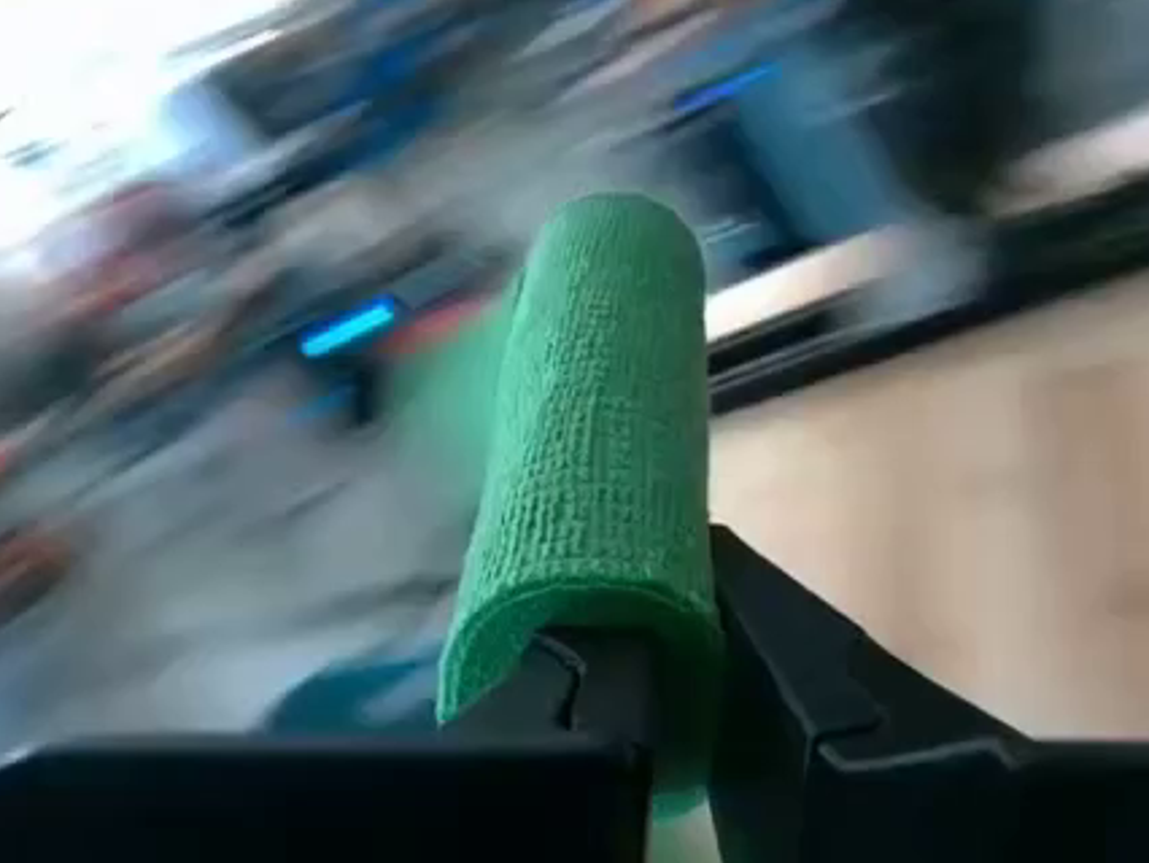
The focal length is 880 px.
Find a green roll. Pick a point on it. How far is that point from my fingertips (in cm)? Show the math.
Where the fingertips would meet: at (674, 567), depth ≈ 11.0 cm
Green roll: at (592, 524), depth ≈ 8.6 cm
Ahead = object depth − fingertip depth = 8.6 − 11.0 = -2.4 cm
Right of the fingertips ≈ -1.0 cm
Down from the fingertips ≈ -0.8 cm
Distance = √(ahead² + right² + down²) = √((-2.4)² + (-1.0)² + (-0.8)²) = 2.7 cm
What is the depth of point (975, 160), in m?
0.52
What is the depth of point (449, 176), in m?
2.87
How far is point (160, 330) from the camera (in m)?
2.99
